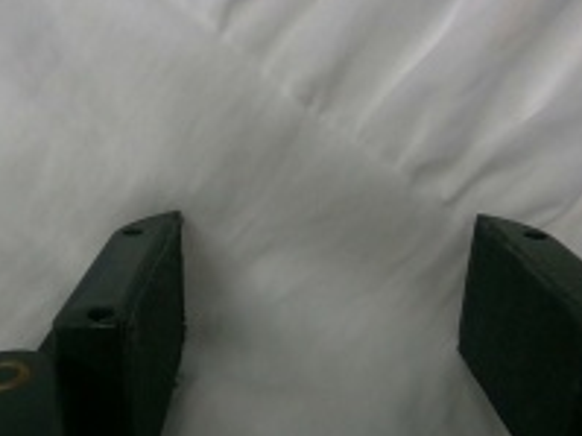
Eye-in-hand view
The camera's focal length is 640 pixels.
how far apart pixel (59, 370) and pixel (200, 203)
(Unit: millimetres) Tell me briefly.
The distance separating pixel (59, 370) and pixel (200, 203) is roughly 55 mm.
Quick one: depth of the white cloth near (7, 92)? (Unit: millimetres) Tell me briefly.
The z-distance from the camera to the white cloth near (7, 92) is 149 mm.
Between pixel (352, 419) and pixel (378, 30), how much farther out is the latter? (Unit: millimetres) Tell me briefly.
Relative to pixel (352, 419), pixel (378, 30) is further back by 29 mm.
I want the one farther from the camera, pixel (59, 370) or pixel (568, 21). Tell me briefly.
When pixel (59, 370) and pixel (568, 21) are compared by camera distance, the farther is pixel (568, 21).
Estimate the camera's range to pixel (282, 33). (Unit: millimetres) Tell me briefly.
Looking through the camera, pixel (282, 33) is about 134 mm away.
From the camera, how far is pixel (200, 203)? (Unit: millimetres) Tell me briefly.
From where the picture was taken, pixel (200, 203) is about 122 mm away.
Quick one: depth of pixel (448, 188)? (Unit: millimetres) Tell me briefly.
Relative to the camera, pixel (448, 188) sits at a depth of 120 mm.
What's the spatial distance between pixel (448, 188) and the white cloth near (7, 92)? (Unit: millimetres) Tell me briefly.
Pixel (448, 188) and the white cloth near (7, 92) are 104 mm apart.
